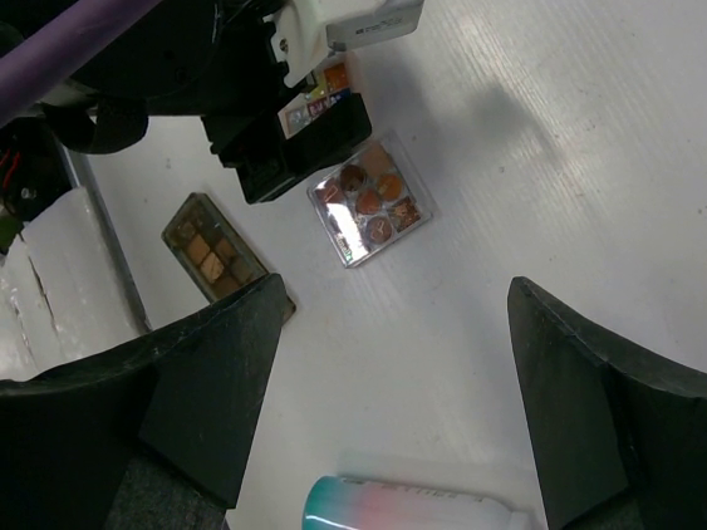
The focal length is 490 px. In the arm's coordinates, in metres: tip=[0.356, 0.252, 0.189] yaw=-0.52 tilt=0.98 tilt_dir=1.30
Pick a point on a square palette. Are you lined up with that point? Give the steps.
Square palette: at (369, 204)
Where the gripper would land if it went straight down: (501, 272)
Gap right in the image ≈ -0.088 m
Gap up in the image ≈ 0.045 m
Image right, in the arm's axes = (cos(yaw), sin(yaw)) = (cos(-0.52), sin(-0.52)) = (0.868, -0.497)
Image up, in the arm's axes = (-sin(yaw), cos(yaw)) = (0.497, 0.868)
Move = gap right × image right + gap up × image up = -0.088 × (0.868, -0.497) + 0.045 × (0.497, 0.868) = (-0.054, 0.083) m
Goal = tip + move = (0.356, 0.252) + (-0.054, 0.083) = (0.302, 0.335) m
Distance to move = √((-0.054)² + 0.083²) = 0.099 m
Lined up (within 0.02 m)? 0.099 ≥ 0.02, so no
